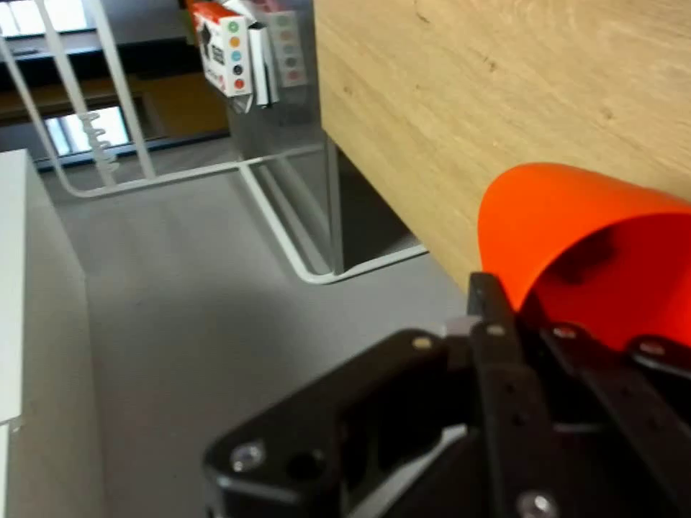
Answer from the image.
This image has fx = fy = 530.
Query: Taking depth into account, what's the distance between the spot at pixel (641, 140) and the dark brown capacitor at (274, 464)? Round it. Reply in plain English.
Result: I don't see any dark brown capacitor in this image.
